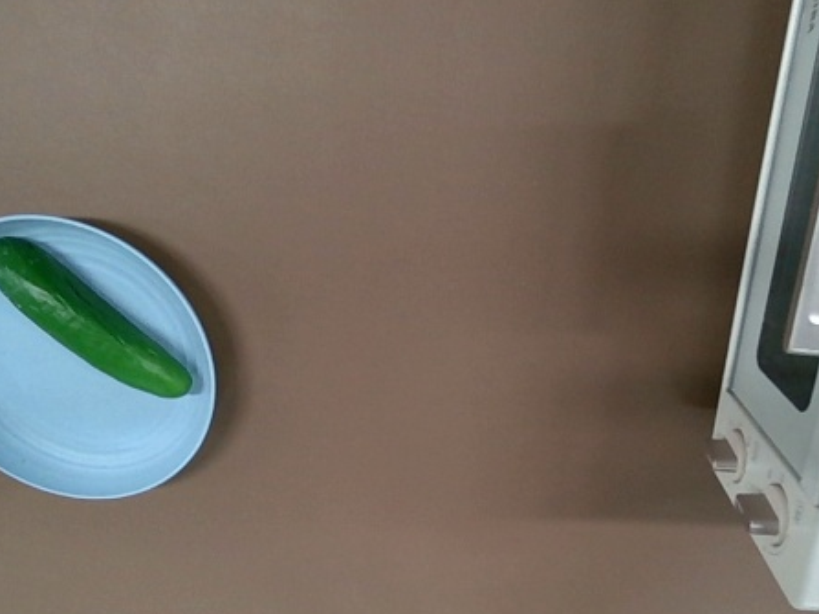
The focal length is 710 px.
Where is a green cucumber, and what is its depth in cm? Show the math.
Pixel: (88, 316)
Edge pixels: (65, 347), (105, 299)
Apparent size = √((105 − 65)² + (347 − 299)²) = 62 px
Actual size ≈ 4.3 cm
Depth = focal length × actual size ÷ apparent size = 710 × 4.3 ÷ 62 = 49.2 cm
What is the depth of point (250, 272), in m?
0.516
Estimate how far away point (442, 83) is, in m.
0.467
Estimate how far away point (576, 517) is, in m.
0.600
